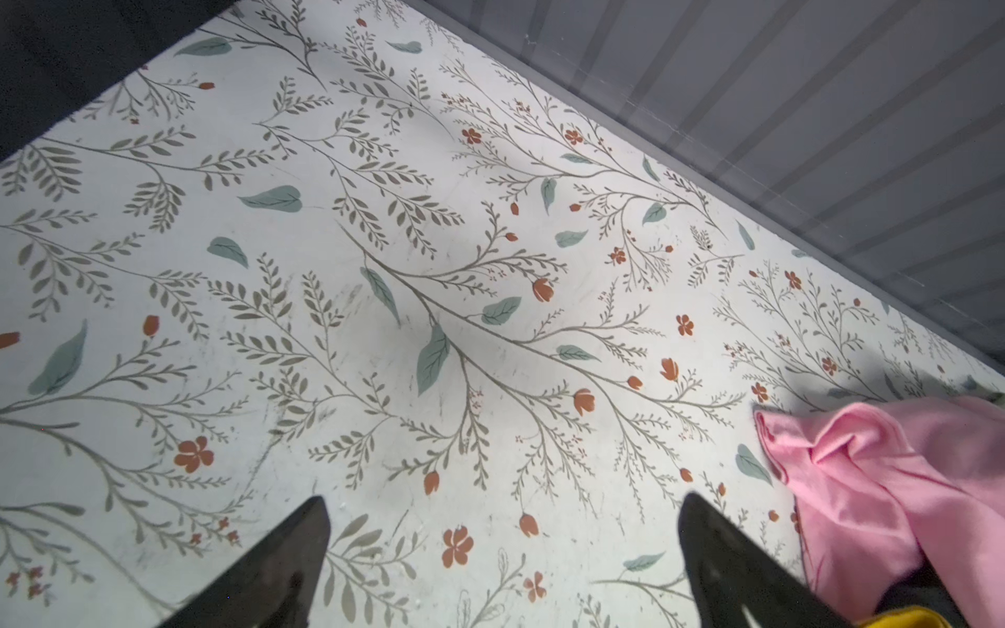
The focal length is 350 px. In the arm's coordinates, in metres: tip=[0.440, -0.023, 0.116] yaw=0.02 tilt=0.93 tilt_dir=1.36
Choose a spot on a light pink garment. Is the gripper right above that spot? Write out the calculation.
Light pink garment: pixel (891, 472)
Spot straight below the gripper: (444, 503)
Offset right in the picture ≈ 0.264 m
Offset up in the picture ≈ 0.011 m
Picture right, in the arm's axes = (cos(yaw), sin(yaw)) = (cos(0.02), sin(0.02)) = (1.000, 0.020)
Picture up, in the arm's axes = (-sin(yaw), cos(yaw)) = (-0.020, 1.000)
Move = offset right × picture right + offset up × picture up = 0.264 × (1.000, 0.020) + 0.011 × (-0.020, 1.000) = (0.264, 0.016) m
Goal = tip + move = (0.440, -0.023) + (0.264, 0.016) = (0.704, -0.007) m
Distance to move = √(0.264² + 0.016²) = 0.264 m
Lined up (within 0.02 m)? 0.264 ≥ 0.02, so no
